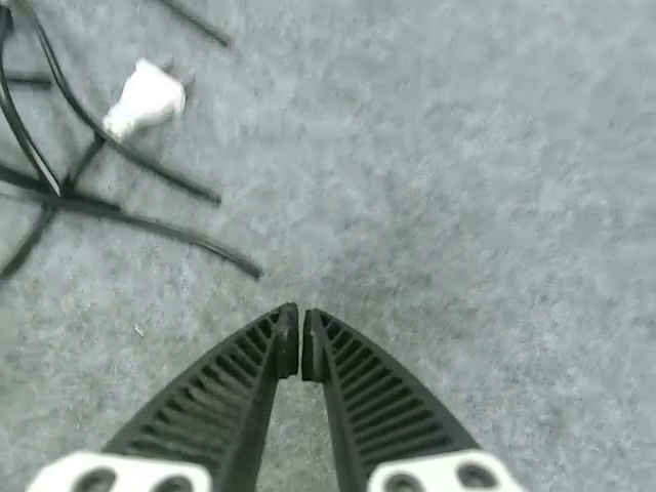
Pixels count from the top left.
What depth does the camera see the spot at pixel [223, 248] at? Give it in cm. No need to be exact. 20cm.
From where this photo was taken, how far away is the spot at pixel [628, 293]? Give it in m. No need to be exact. 0.26m.
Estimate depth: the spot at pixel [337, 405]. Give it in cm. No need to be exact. 9cm.
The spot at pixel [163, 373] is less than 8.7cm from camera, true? No.
